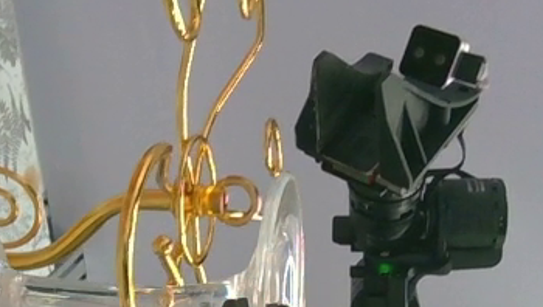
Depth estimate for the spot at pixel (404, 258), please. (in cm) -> 51.8 centimeters
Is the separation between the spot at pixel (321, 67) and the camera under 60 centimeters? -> yes
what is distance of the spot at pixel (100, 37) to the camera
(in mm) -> 864 millimeters
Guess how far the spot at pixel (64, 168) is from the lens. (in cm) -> 90.8 centimeters
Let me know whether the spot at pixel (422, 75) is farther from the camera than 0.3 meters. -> yes
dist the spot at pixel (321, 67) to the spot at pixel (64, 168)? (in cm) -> 58.5 centimeters
